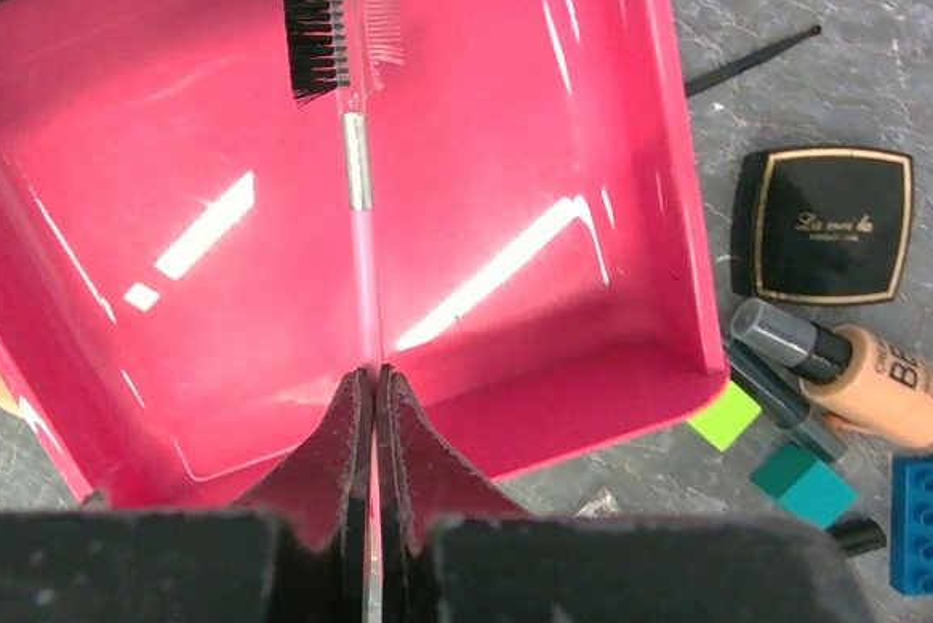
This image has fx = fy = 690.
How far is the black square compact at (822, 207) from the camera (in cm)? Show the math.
Physical span ≈ 6.6 cm
Endpoints: (822, 146), (822, 305)
Span in the image = 305 − 146 = 159 px
Distance = focal length × physical span ÷ span in the image = 690 × 6.6 ÷ 159 = 28.6 cm
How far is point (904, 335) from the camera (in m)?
0.310
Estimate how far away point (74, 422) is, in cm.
17.9
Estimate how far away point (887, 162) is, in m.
0.282
